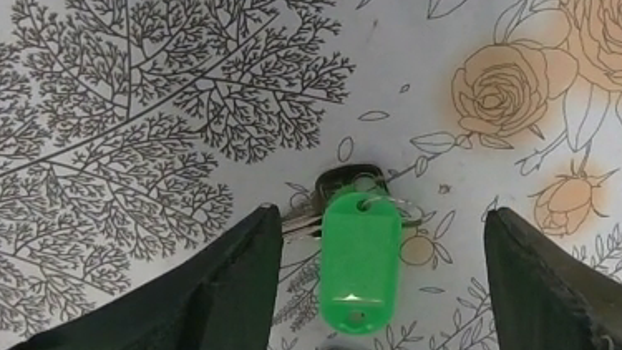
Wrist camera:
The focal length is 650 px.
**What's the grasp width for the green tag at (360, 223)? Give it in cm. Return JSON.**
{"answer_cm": 2.2}

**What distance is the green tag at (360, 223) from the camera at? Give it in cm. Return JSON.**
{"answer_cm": 17.7}

